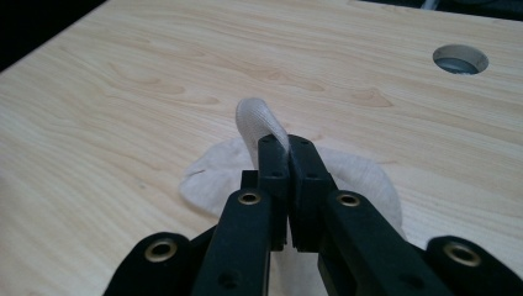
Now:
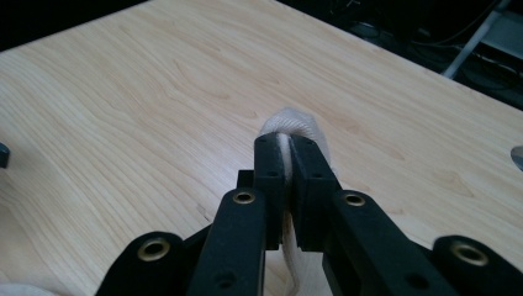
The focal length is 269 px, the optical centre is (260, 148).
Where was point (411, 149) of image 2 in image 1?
[331, 79]
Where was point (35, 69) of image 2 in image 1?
out of view
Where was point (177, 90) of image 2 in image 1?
[112, 88]
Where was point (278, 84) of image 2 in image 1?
[203, 56]
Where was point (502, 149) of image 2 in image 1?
[424, 54]
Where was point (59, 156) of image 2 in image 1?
[17, 169]
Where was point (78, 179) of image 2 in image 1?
[34, 183]
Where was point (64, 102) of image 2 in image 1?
[18, 125]
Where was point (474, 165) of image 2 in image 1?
[394, 77]
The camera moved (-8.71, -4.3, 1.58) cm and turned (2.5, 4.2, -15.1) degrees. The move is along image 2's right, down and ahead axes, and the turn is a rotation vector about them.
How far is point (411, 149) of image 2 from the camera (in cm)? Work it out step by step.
Match in image 1: (331, 79)
Lens distortion: small
Corrected for the turn = (331, 79) rotated by (-2.5, -4.2, 15.1) degrees = (323, 110)
Shift in x = 323 - 411 = -88 px
Pixels from centre = 323 - 260 = 63 px
Depth = (focal length × move right - pixels from centre × move ahead) / shift = (269 × (-8.71) - 63 × 1.58) / (-88) = (-2342.99 - 99.54) / (-88) = -2442.53 / (-88) = 27.8 cm
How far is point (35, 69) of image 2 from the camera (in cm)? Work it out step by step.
Match in image 1: out of view, so can't triangulate
Depth ≈ 30.6 cm
